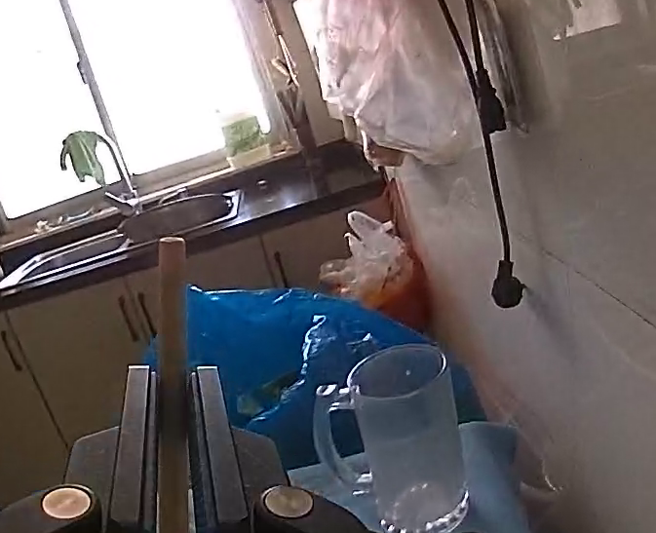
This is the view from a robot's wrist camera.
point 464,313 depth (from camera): 40.5 in
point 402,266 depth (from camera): 52.8 in
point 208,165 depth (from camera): 81.0 in
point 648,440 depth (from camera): 17.0 in
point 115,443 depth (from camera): 3.6 in
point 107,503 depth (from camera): 3.0 in
